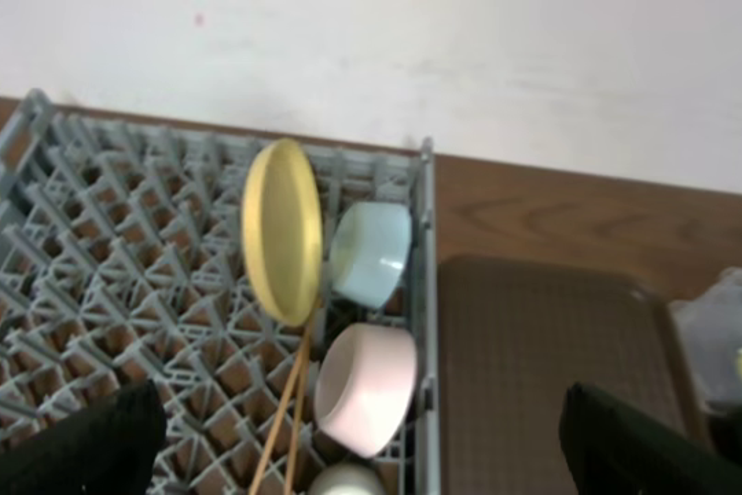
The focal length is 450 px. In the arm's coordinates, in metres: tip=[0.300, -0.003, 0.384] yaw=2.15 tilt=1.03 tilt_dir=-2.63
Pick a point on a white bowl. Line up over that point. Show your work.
White bowl: pixel (367, 385)
Spot straight below the gripper: below the picture
Offset right in the picture ≈ 0.038 m
Offset up in the picture ≈ 0.079 m
Picture right, in the arm's axes = (cos(yaw), sin(yaw)) = (cos(2.15), sin(2.15)) = (-0.547, 0.837)
Picture up, in the arm's axes = (-sin(yaw), cos(yaw)) = (-0.837, -0.547)
Move = offset right × picture right + offset up × picture up = 0.038 × (-0.547, 0.837) + 0.079 × (-0.837, -0.547) = (-0.087, -0.011) m
New position = tip + move = (0.300, -0.003) + (-0.087, -0.011) = (0.213, -0.014) m
Length of the move = √((-0.087)² + (-0.011)²) = 0.088 m
Already lined up (within 0.02 m)? 0.088 ≥ 0.02, so no
